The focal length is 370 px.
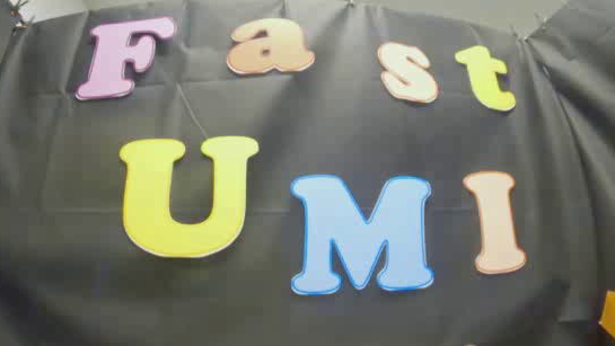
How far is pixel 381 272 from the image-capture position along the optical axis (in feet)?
2.796

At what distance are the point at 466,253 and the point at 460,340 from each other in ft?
0.886

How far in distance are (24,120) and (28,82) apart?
0.568ft

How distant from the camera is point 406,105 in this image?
3.489 feet

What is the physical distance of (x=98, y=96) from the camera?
919mm

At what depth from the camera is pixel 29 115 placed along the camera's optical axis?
2.797 ft

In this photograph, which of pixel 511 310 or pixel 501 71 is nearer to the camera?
pixel 511 310

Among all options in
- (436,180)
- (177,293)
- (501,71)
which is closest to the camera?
(177,293)

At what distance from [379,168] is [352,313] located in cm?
43.1

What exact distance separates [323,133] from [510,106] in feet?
2.462

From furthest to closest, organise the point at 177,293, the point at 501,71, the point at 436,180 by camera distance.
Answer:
the point at 501,71 > the point at 436,180 > the point at 177,293

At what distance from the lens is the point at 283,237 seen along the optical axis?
2.783 ft

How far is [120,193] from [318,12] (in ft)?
3.089

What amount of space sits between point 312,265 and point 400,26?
99.6 cm

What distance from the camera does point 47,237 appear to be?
2.418ft

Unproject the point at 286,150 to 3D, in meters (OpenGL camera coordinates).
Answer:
(-0.054, 0.067, -0.941)

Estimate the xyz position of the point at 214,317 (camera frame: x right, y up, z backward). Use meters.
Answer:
(-0.205, -0.378, -0.750)

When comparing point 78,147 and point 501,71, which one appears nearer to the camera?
point 78,147

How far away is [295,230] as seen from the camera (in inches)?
33.81

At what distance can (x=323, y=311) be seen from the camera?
794 mm

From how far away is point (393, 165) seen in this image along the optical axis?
0.976 m

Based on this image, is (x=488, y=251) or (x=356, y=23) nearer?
(x=488, y=251)

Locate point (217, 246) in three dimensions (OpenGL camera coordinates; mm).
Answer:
(-211, -196, -816)
